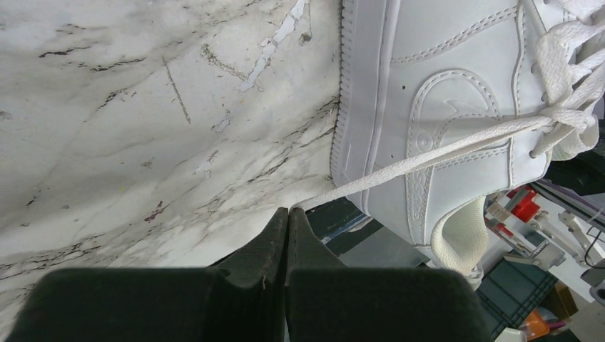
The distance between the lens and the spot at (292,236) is 10.4 cm.
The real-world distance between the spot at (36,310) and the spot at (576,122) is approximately 17.6 cm.
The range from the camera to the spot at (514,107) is 13.2 cm.
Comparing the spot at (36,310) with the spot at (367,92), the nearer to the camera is the spot at (36,310).
